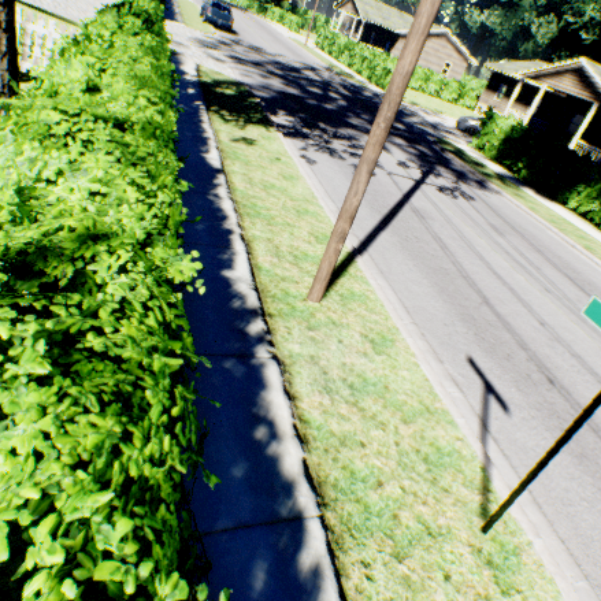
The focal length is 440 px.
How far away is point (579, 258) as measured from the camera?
12.2m

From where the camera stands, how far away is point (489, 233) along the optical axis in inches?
448

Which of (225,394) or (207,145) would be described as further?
(207,145)

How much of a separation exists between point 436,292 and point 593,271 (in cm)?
695

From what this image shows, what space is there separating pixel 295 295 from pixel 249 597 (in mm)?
3603

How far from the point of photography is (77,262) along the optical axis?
2436 millimetres

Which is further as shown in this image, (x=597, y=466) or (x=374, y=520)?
(x=597, y=466)

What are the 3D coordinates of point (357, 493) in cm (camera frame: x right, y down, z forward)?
(52, 165, 397)

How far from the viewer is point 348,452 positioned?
4.28 m

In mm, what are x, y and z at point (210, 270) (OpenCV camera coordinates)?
(-1190, -437, 5998)

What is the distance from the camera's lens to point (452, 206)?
12.4 meters

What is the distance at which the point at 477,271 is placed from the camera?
8982 mm

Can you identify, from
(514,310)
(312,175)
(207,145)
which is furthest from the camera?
(312,175)

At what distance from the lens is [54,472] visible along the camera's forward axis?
1.58 m

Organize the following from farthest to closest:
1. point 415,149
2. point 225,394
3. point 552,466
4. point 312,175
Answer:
point 415,149
point 312,175
point 552,466
point 225,394

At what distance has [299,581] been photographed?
10.9 ft

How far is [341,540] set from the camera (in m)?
3.62

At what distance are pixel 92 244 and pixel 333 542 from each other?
281 centimetres

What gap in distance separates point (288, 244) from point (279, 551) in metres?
4.69

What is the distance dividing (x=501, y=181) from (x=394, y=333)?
1434 centimetres

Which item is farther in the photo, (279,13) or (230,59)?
(279,13)

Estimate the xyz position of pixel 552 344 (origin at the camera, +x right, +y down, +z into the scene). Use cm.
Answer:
(441, 74, 741)

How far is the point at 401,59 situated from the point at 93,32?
4391 millimetres
